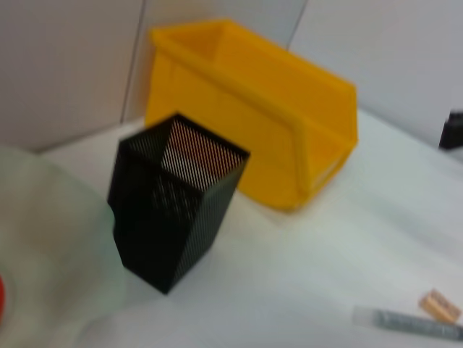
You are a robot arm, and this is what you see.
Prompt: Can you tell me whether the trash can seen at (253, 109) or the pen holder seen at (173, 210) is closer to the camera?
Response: The pen holder.

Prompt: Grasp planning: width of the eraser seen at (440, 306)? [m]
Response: 0.022 m.

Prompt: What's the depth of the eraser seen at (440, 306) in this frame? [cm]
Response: 41.2 cm.

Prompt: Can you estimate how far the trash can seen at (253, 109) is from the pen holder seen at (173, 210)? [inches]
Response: 6.3 in.

